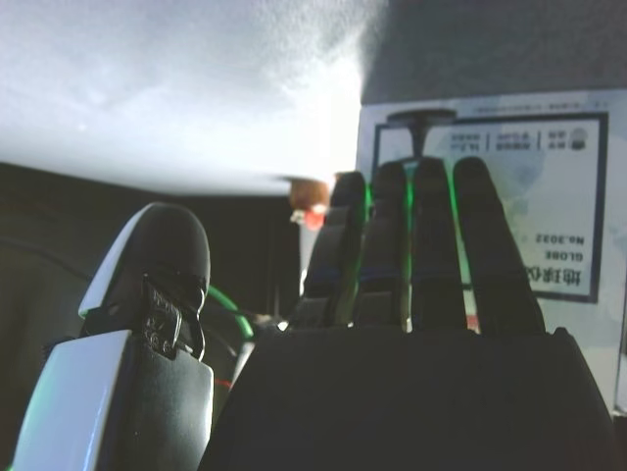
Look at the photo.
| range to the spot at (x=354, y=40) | 13.9 cm |
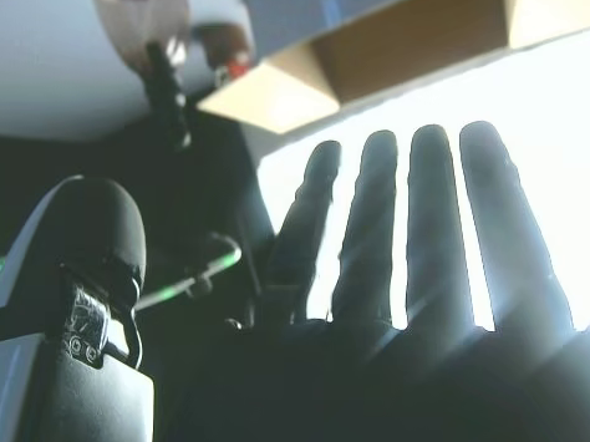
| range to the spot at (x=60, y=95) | 49.7 cm |
